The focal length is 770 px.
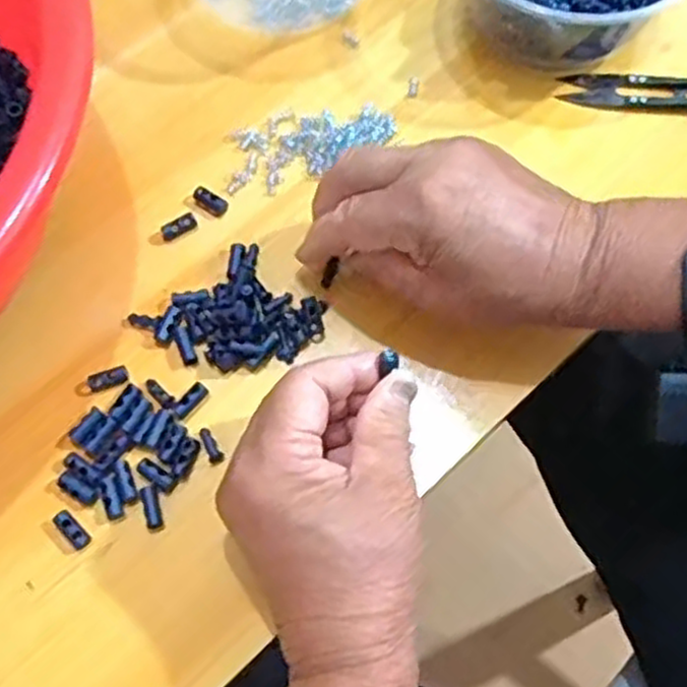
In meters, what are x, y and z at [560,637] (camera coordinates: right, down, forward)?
(0.225, 0.305, 0.797)

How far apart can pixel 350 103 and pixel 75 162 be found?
0.499ft

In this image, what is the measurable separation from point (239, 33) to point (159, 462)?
0.250 m

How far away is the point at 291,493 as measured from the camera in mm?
278

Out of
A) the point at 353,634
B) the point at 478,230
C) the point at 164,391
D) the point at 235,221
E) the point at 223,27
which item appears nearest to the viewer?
the point at 353,634

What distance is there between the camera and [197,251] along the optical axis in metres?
0.396

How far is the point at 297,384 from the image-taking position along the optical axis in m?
0.304

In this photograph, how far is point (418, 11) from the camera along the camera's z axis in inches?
17.91

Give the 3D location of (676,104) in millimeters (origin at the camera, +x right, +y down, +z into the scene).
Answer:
(179, -128, 422)

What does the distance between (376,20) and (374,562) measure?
318 millimetres

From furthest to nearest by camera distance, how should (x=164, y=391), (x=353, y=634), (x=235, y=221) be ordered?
(x=235, y=221) > (x=164, y=391) > (x=353, y=634)

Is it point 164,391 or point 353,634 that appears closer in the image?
point 353,634

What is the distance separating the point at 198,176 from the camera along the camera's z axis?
0.414 metres

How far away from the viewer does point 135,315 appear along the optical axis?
1.257 feet

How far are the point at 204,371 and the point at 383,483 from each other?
124mm

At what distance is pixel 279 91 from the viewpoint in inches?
16.98

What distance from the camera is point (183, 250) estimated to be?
15.63 inches

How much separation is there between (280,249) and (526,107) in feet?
0.512

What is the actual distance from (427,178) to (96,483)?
197mm

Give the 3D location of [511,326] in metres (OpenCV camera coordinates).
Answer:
(0.072, -0.007, 0.332)

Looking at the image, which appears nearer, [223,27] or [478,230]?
[478,230]

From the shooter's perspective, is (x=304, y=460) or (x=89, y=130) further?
(x=89, y=130)

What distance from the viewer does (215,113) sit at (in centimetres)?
42.7
